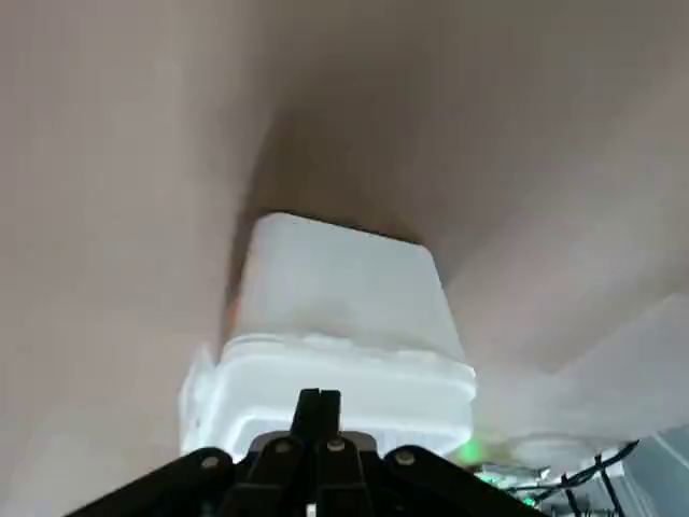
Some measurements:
I want the one farther from the camera, point 155,133 or point 424,296.
=> point 424,296
From the camera's viewpoint, is point 292,201 closer in than point 104,480?
=> yes
Out of point 566,60 and point 515,449, which is closer in?
=> point 566,60
What's the camera depth reading for point 155,173 in mm? A rough figure will do. Don't use digits.
=> two hundred fifty-two millimetres
How far is point 292,201 away from point 566,60 in mm? A rough figure will do. Don't use digits.
=> one hundred seventy-three millimetres
